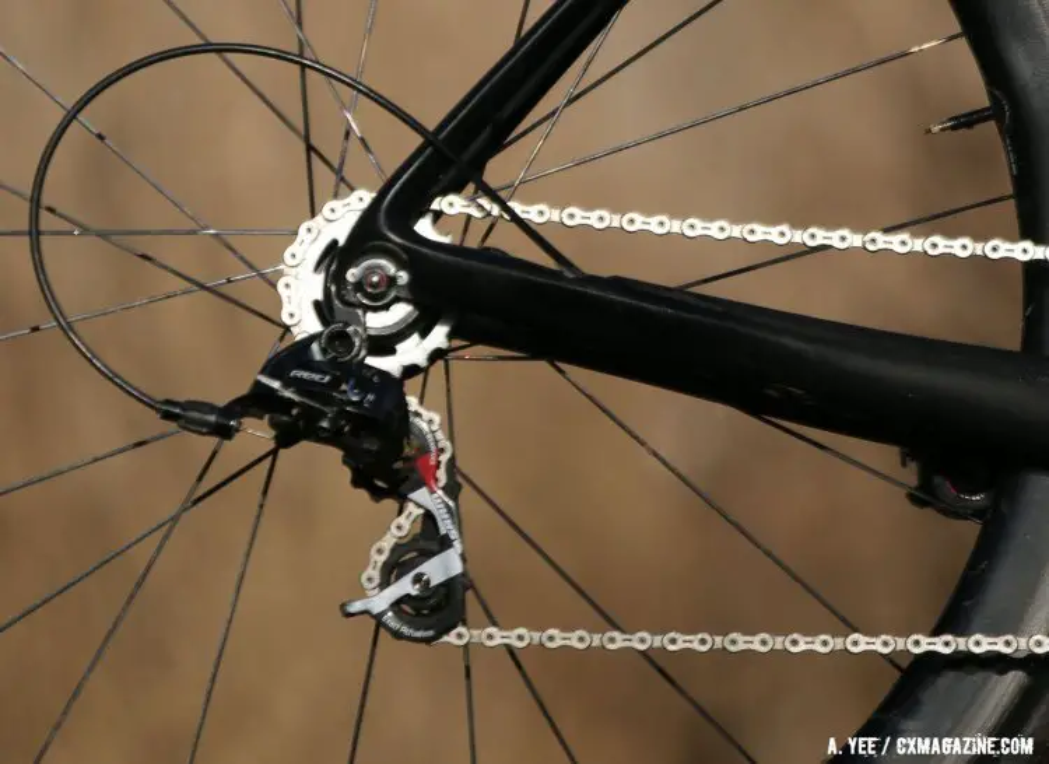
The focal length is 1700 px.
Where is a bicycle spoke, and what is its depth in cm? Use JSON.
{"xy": [730, 112], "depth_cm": 76.6}
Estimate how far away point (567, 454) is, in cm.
99.3
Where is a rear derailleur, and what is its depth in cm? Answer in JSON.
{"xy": [376, 468], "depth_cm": 69.2}
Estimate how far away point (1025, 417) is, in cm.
67.7
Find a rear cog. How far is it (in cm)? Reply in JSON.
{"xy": [361, 290], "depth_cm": 69.3}
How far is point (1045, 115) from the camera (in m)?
0.71
